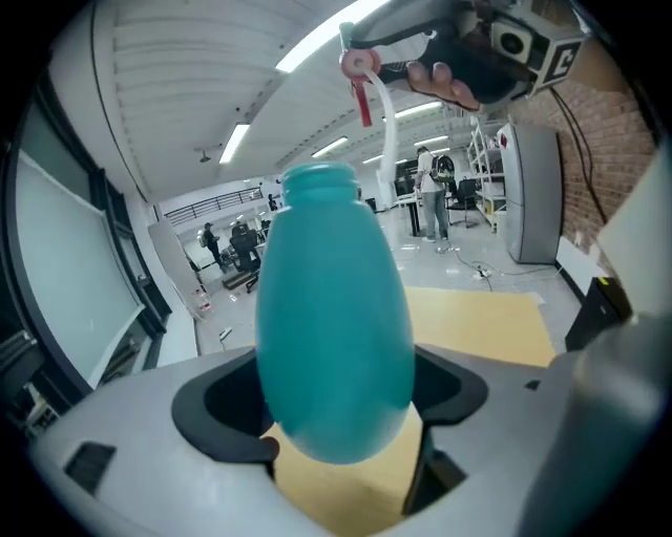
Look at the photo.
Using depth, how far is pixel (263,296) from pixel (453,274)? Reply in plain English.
Estimated: 211 centimeters.
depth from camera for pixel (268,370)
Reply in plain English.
Depth: 6 centimeters.
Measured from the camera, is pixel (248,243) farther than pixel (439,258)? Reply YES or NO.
YES.
